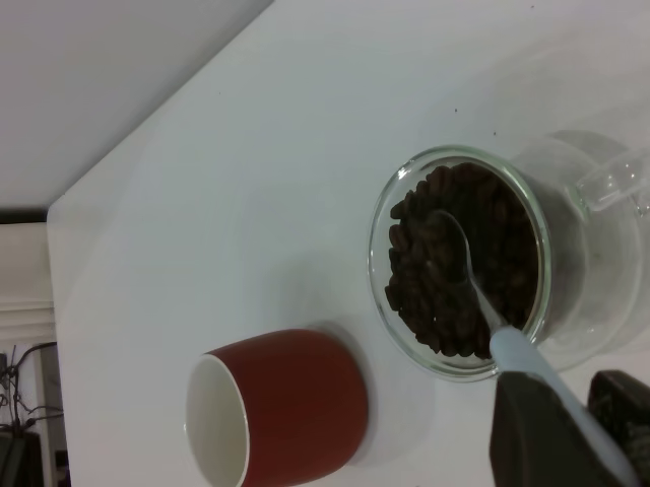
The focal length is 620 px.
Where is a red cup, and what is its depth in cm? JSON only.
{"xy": [276, 413], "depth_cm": 33.6}
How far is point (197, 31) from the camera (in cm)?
50.6
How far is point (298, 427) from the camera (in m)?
0.342
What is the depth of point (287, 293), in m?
0.449
